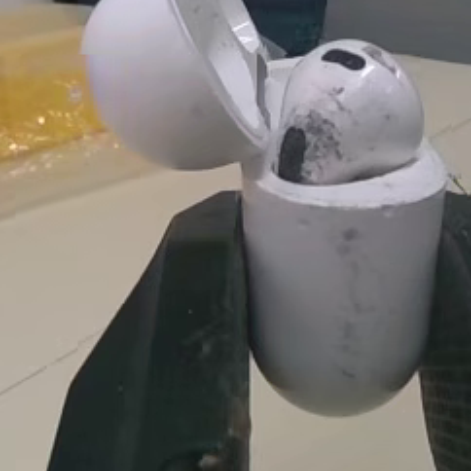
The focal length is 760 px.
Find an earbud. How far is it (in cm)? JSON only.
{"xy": [353, 113], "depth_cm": 7.0}
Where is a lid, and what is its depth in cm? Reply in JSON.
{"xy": [172, 41], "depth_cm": 6.8}
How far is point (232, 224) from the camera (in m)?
0.08
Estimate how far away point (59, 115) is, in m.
0.50
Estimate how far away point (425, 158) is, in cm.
7.5
